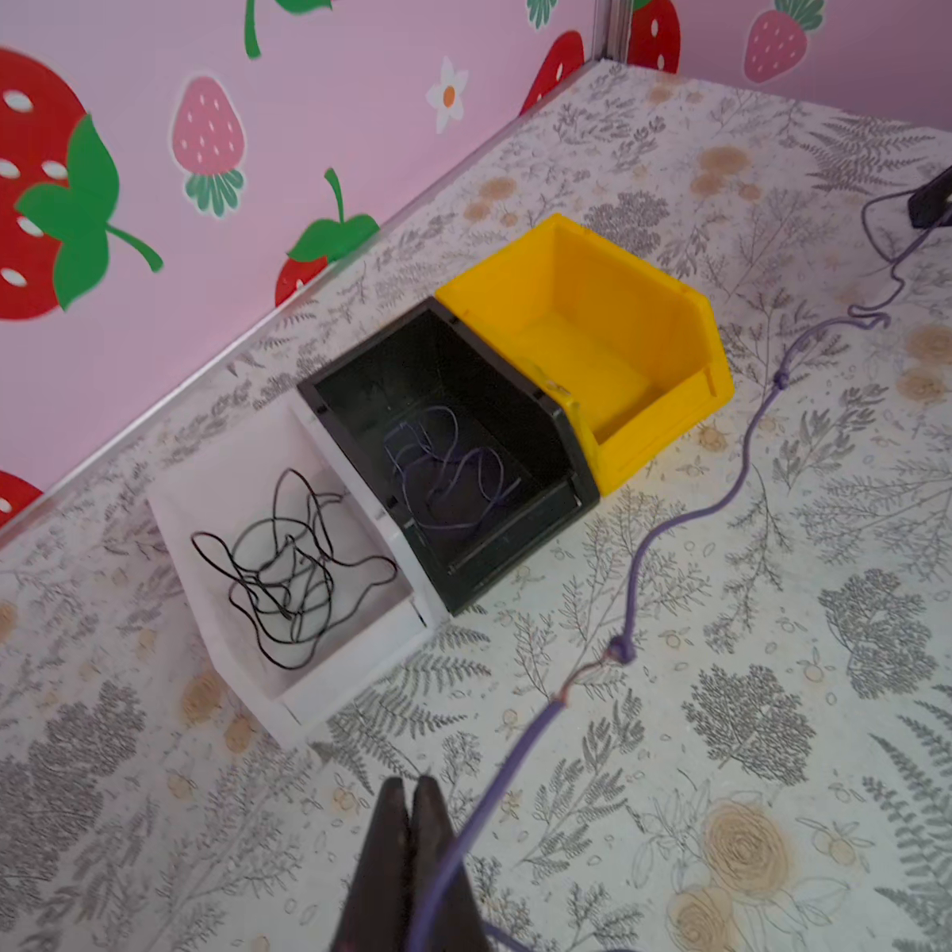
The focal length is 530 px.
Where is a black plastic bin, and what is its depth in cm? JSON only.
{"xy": [427, 365], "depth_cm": 42.2}
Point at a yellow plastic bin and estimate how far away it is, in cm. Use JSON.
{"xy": [601, 328], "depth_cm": 42.7}
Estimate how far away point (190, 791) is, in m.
0.336
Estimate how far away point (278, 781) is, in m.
0.327
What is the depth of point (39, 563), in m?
0.456
